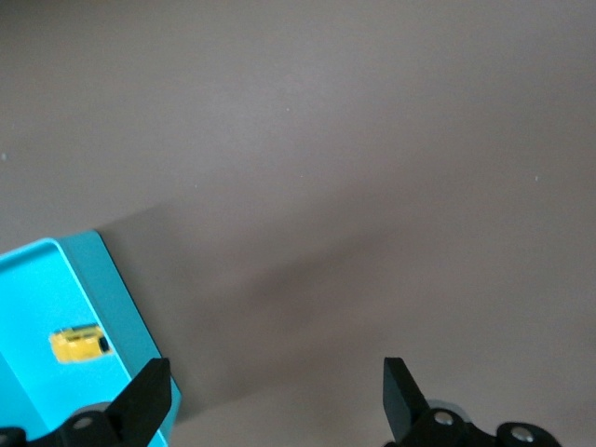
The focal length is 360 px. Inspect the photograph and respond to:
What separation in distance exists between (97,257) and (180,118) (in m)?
0.220

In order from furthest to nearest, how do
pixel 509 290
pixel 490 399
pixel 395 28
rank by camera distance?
pixel 490 399 > pixel 509 290 > pixel 395 28

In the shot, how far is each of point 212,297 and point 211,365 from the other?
4.60 inches

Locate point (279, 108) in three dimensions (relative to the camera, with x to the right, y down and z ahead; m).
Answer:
(-0.028, -0.161, 0.488)

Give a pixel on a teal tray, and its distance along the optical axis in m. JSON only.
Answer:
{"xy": [110, 280], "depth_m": 0.498}

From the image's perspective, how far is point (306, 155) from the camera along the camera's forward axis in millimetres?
504

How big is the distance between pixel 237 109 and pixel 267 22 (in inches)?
4.56

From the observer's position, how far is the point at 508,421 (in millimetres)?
611

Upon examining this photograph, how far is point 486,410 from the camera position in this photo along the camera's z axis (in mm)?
606

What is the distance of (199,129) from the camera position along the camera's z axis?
19.35 inches

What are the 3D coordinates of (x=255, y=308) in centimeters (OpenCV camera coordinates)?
(-6.9, 12.4, 55.2)

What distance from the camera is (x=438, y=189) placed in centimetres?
52.0

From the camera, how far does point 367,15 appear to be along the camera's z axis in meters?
0.466

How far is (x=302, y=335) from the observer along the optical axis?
565 millimetres

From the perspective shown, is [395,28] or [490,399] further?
[490,399]

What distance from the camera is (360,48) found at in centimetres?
47.5

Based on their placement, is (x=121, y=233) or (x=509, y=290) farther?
(x=509, y=290)

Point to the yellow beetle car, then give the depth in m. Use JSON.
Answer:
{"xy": [79, 344], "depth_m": 0.515}

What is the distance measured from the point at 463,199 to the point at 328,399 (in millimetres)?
382
